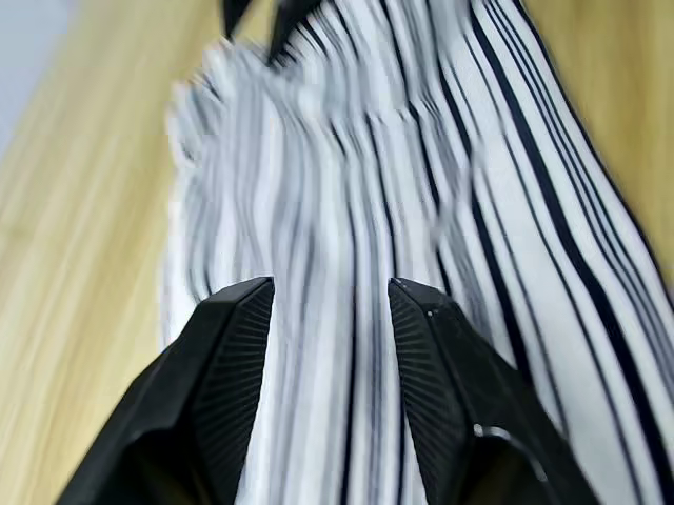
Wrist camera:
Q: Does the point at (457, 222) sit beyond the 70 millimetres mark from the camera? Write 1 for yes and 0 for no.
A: 1
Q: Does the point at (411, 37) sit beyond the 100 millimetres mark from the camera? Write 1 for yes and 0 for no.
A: 1
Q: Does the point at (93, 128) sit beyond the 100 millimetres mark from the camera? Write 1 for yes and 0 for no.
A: 1
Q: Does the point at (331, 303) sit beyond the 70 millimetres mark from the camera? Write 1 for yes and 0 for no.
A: 1
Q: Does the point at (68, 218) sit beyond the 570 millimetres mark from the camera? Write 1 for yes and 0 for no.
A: 0
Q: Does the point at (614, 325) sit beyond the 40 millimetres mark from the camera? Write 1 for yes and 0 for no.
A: 1
